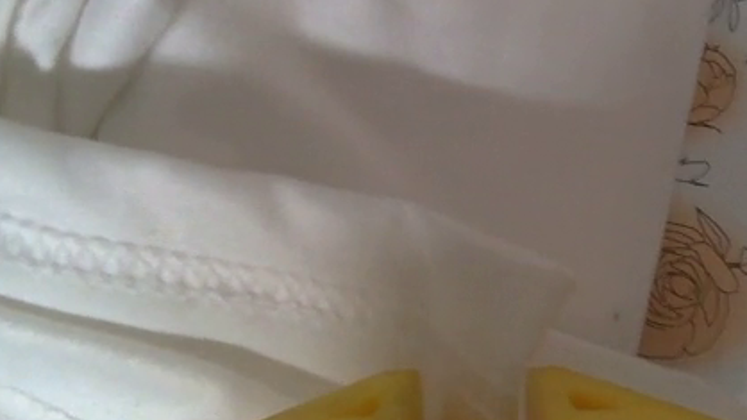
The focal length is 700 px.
Q: sideways offset the white cloth at (295, 11) vs gripper
I need it in centimeters. Return JSON. Count right as positive.
A: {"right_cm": -3.4}
Q: what is distance of the white cloth at (295, 11) to the camera
I need it in centimeters. Return JSON.
A: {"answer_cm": 13.6}
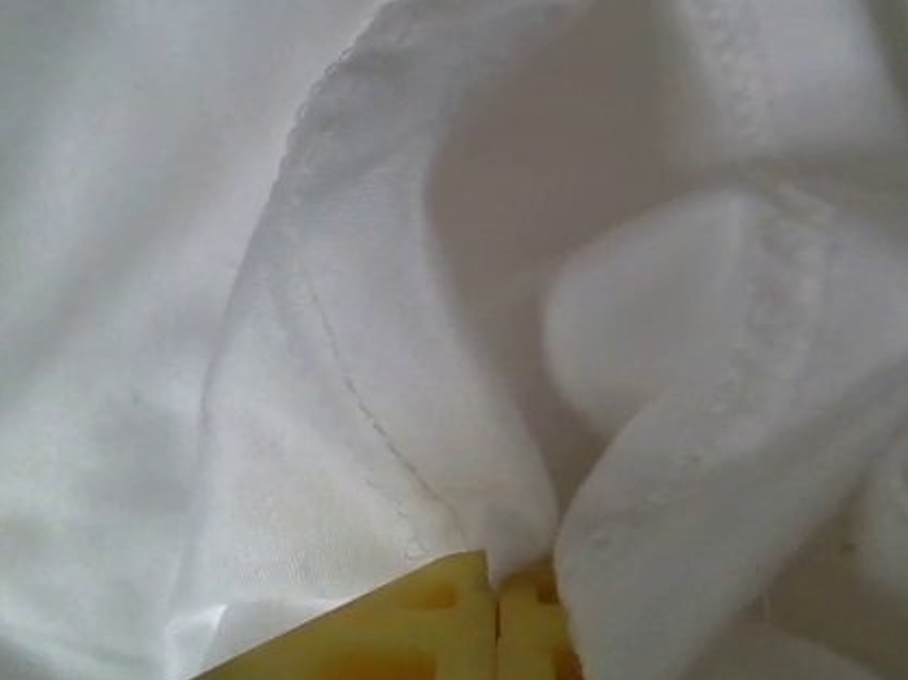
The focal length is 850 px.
Q: sideways offset the white cloth at (407, 168) vs gripper
I need it in centimeters. Return JSON. Positive means right.
A: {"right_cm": -1.0}
Q: what is distance of the white cloth at (407, 168) to the camera
I need it in centimeters. Return JSON.
A: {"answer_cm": 9.9}
